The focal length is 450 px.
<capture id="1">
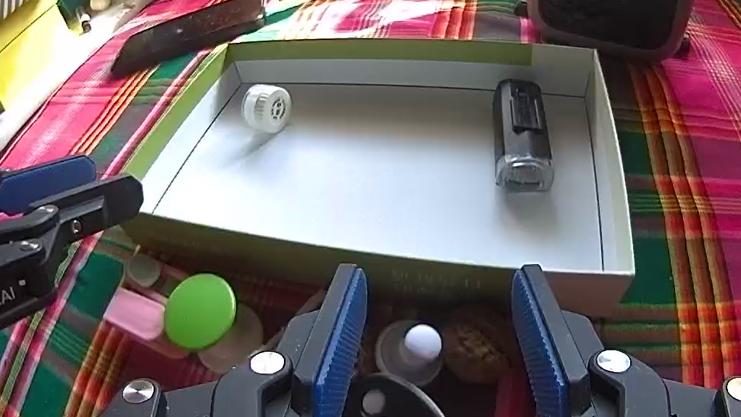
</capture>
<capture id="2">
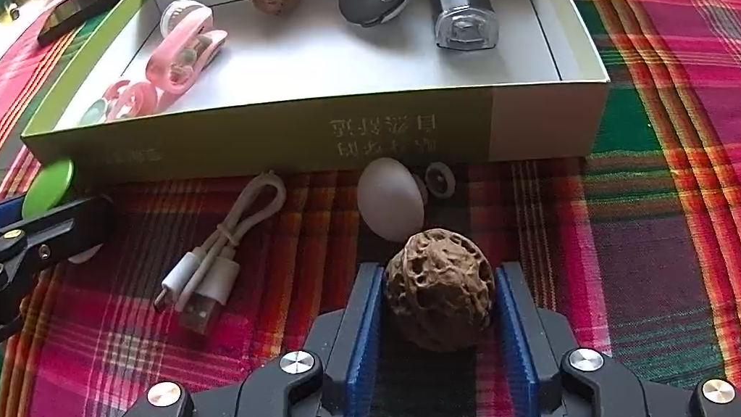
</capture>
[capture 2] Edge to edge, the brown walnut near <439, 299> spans 2.8 cm.
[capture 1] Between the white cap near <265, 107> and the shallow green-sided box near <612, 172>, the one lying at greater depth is the white cap.
